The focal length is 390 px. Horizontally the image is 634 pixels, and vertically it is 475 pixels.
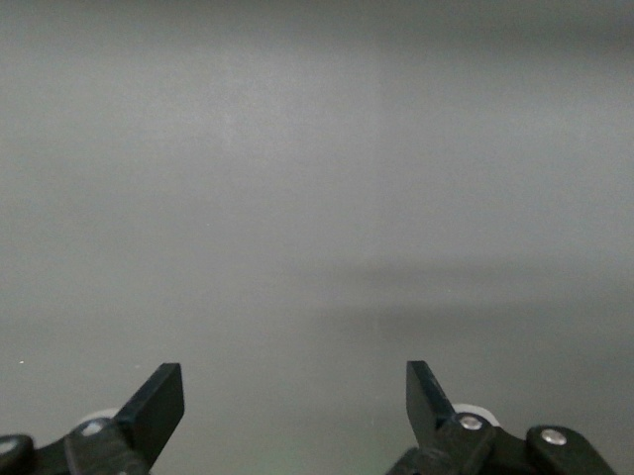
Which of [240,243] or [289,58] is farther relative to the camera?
[240,243]

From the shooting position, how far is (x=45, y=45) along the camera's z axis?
0.526 metres

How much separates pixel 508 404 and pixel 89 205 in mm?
714

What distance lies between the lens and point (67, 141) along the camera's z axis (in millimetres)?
548

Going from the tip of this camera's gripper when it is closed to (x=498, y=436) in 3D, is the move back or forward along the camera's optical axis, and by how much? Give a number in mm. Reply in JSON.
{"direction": "back", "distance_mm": 61}

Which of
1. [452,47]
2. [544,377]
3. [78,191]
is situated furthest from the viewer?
[544,377]

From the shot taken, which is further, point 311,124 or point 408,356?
point 408,356

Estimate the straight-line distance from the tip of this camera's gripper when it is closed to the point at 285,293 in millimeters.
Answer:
419

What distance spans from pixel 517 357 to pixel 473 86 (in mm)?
411

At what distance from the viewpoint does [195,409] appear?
2.032 ft

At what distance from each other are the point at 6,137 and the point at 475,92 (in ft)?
2.195

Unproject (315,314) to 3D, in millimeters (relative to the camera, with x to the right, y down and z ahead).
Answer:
(-7, 110, 586)

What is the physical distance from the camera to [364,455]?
2.059 feet

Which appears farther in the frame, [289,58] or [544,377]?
[544,377]

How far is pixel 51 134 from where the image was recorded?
1.794ft

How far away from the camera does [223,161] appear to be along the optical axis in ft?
1.802

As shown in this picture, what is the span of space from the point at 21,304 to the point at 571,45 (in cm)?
88.5

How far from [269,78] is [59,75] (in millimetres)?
295

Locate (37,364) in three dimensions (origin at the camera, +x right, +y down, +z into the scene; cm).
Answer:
(-45.4, 19.7, 61.1)

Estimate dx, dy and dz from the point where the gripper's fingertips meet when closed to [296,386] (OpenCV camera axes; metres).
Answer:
(-0.027, 0.168, 0.444)

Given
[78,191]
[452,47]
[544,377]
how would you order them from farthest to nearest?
[544,377], [78,191], [452,47]

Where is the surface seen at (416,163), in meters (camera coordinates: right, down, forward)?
(0.137, -0.111, 0.544)

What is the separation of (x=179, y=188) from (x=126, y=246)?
4.85 inches

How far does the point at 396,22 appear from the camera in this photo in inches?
20.14

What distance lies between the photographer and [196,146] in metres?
0.546

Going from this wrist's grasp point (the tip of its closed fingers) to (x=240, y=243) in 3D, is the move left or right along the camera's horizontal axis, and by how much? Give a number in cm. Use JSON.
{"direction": "left", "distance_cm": 10.8}

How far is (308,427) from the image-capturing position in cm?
62.0
